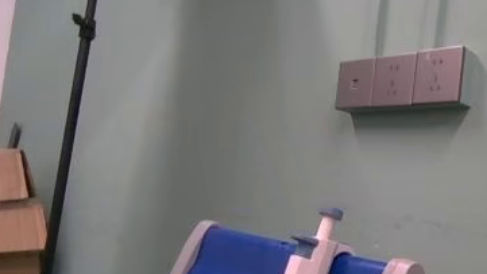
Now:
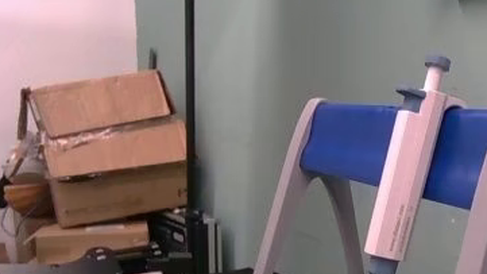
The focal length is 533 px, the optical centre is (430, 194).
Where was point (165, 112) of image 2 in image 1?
[22, 195]
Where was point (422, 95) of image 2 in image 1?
[315, 242]
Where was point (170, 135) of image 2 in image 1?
[24, 221]
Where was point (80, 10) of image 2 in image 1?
out of view
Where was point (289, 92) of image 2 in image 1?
[172, 190]
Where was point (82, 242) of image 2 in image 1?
out of view
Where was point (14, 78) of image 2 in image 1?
out of view
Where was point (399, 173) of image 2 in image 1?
out of view
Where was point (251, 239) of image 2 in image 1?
out of view
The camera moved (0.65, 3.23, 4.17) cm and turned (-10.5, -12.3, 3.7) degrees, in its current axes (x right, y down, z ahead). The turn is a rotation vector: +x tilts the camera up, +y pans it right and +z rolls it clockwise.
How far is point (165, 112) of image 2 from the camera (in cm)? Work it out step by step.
In image 1: (22, 195)
Lens distortion: too large to triangulate
Estimated depth ~ 169.3 cm
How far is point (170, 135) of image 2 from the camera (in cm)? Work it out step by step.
In image 1: (24, 221)
Lens distortion: too large to triangulate
Estimated depth ~ 169.8 cm
